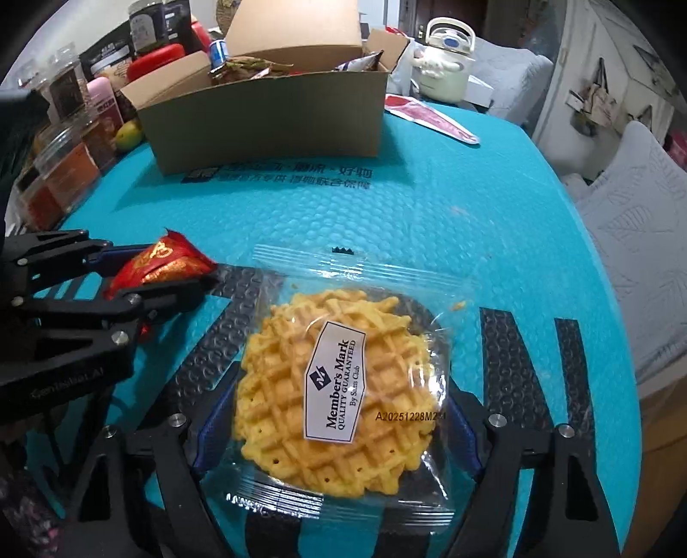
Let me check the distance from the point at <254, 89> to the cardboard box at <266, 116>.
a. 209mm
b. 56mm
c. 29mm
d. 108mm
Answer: c
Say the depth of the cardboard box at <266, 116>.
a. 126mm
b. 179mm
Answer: b
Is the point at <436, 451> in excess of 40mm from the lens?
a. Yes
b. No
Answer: a
